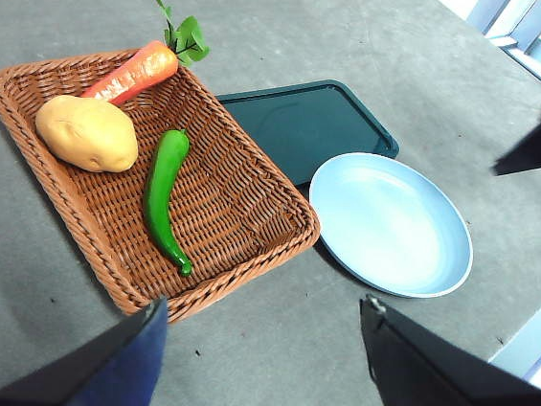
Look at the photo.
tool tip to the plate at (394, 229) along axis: 36.4 centimeters
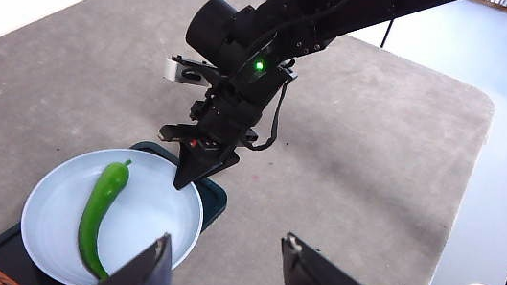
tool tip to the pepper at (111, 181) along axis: 39.5 centimeters
